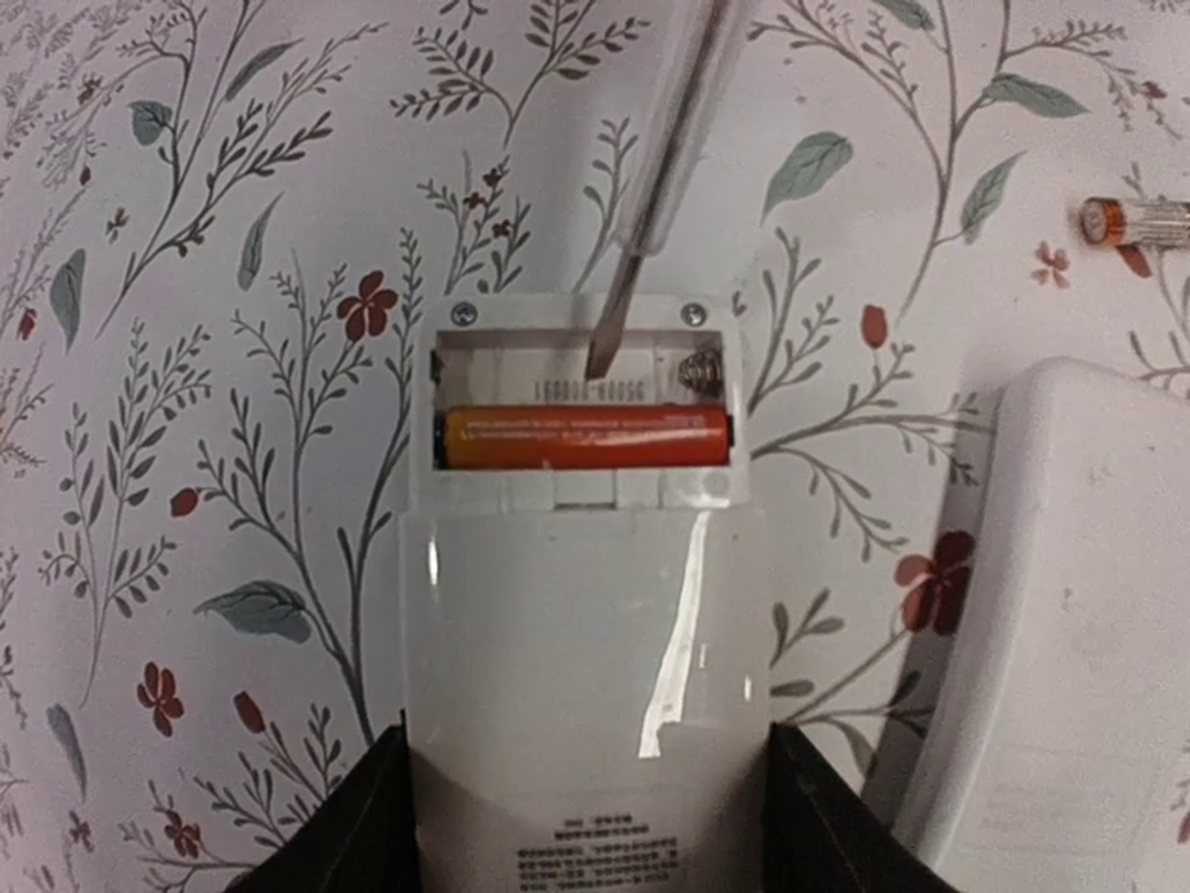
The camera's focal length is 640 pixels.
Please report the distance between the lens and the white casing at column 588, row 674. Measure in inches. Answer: The camera is 3.3in from the white casing at column 588, row 674.
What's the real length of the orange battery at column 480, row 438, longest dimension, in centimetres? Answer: About 4.3cm, I think.
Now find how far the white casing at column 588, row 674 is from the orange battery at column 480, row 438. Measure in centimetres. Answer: Somewhere around 3.7cm.
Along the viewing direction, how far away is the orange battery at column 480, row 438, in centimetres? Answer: Estimated at 9.1cm.
